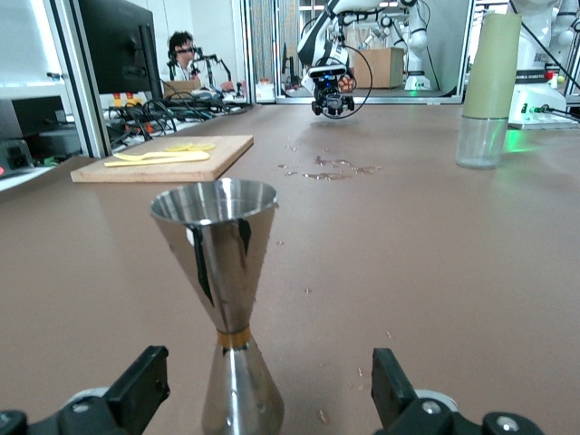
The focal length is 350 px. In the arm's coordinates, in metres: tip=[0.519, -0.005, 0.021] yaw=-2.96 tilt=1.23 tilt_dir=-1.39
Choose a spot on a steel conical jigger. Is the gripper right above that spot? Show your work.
Steel conical jigger: at (214, 224)
Going straight down, the gripper lands at: (273, 375)
Offset right in the picture ≈ -0.012 m
Offset up in the picture ≈ -0.020 m, ignoring height (the point only appears above the landing spot because of the viewpoint)
Picture right, in the arm's axes = (cos(yaw), sin(yaw)) = (cos(-2.96), sin(-2.96)) = (-0.984, -0.181)
Picture up, in the arm's axes = (-sin(yaw), cos(yaw)) = (0.181, -0.984)
Move = offset right × picture right + offset up × picture up = -0.012 × (-0.984, -0.181) + (-0.020) × (0.181, -0.984) = (0.008, 0.022) m
Goal = tip + move = (0.519, -0.005) + (0.008, 0.022) = (0.527, 0.017) m
Length of the move = √(0.008² + 0.022²) = 0.023 m
Lined up (within 0.02 m)? 0.023 ≥ 0.02, so no
